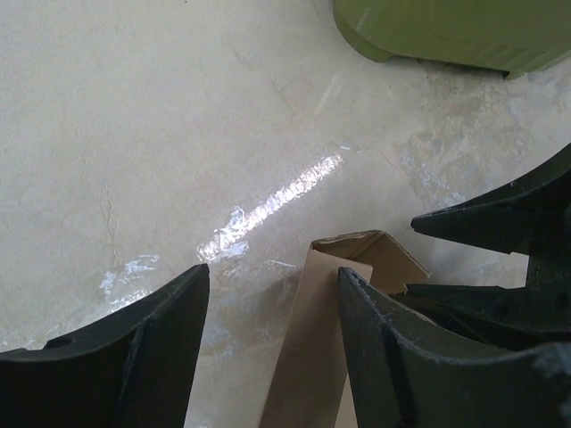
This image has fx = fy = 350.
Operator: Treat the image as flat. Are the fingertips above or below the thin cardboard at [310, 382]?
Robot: In the image, the fingertips are above the thin cardboard at [310, 382].
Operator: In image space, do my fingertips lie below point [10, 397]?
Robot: No.
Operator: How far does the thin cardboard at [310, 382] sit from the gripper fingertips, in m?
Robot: That's about 0.05 m.
